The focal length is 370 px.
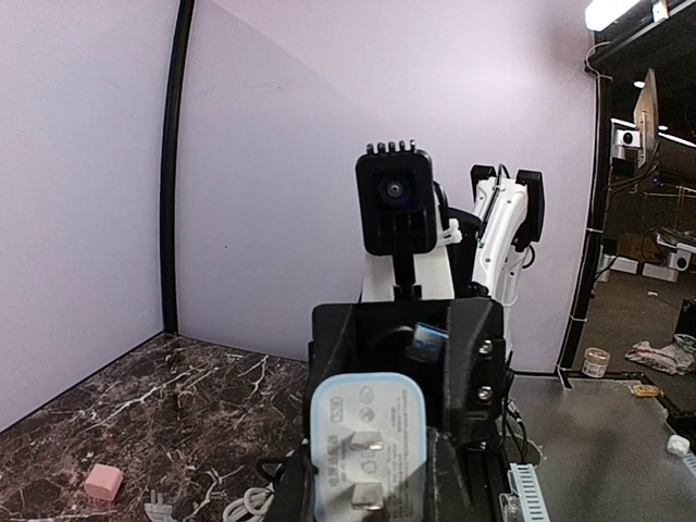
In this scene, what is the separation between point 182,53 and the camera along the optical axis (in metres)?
0.80

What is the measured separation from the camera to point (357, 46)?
0.73 m

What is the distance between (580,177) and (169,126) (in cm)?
98.6

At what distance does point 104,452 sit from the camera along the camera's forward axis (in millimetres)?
436

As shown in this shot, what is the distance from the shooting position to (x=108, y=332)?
72.2cm

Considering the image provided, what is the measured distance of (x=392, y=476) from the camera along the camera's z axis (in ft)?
0.25

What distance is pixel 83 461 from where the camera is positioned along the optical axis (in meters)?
0.41

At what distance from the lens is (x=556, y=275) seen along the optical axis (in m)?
0.74

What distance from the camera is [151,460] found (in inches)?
17.61

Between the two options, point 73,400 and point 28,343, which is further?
point 73,400

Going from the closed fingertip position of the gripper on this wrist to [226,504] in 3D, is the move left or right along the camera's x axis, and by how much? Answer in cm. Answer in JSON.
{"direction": "left", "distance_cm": 14.8}

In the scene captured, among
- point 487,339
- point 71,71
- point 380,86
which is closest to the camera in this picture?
point 487,339

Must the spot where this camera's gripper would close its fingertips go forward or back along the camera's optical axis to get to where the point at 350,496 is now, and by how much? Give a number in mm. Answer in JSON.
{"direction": "back", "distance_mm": 17}

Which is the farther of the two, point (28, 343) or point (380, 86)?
point (380, 86)

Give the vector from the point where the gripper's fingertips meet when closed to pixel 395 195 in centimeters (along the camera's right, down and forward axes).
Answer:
(2.5, -8.7, 8.5)

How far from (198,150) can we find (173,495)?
0.76 meters

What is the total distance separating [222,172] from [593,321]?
999 millimetres

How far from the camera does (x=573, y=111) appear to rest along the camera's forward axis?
660 mm

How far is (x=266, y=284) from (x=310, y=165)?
11.78 inches

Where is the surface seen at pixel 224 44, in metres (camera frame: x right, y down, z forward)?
(-0.285, -0.544, 0.792)

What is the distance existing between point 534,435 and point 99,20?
115.0 cm

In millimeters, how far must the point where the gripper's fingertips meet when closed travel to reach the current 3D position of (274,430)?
535

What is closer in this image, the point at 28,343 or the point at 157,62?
the point at 28,343

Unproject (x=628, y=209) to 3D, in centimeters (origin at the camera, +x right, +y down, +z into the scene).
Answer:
(63.3, -11.7, 64.2)

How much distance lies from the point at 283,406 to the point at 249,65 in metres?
0.76

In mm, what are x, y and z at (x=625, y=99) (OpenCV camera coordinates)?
(636, -361, 602)

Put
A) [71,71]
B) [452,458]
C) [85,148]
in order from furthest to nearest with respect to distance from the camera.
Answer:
1. [85,148]
2. [71,71]
3. [452,458]
